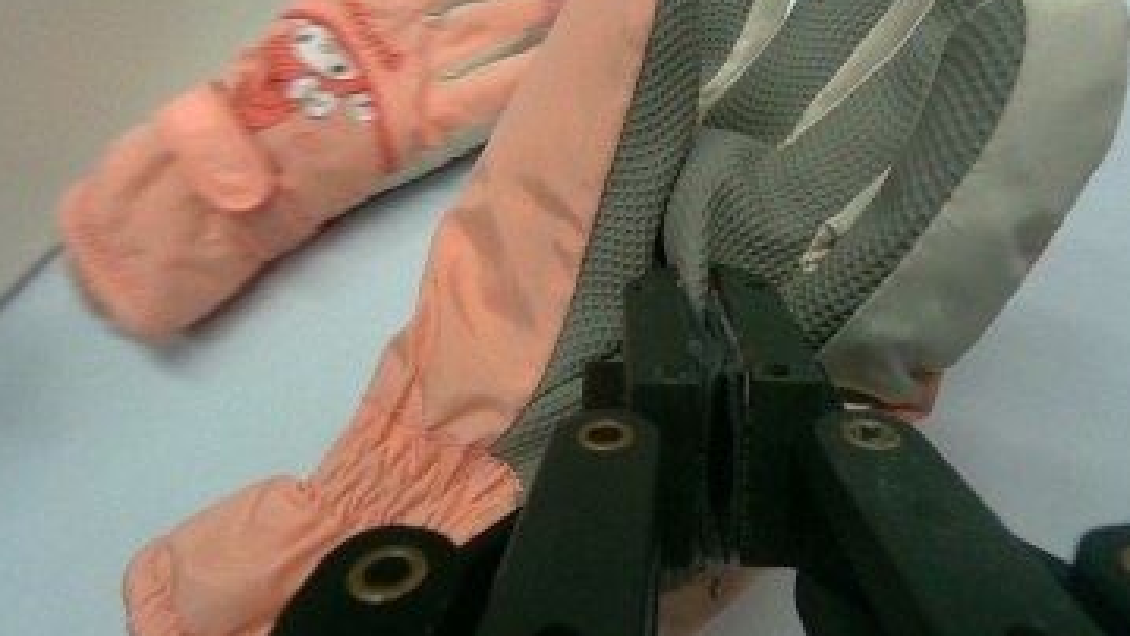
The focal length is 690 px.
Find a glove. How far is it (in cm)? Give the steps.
Position in the image: (369, 89)
Edges: (268, 33), (369, 193)
Span in the image = √((369 - 268)² + (193 - 33)²) = 189 px
Actual span ≈ 6.8 cm
Depth = focal length · actual span / span in the image = 690 · 6.8 / 189 = 24.8 cm
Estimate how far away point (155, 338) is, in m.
0.225
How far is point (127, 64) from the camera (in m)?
0.294
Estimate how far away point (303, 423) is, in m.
0.211
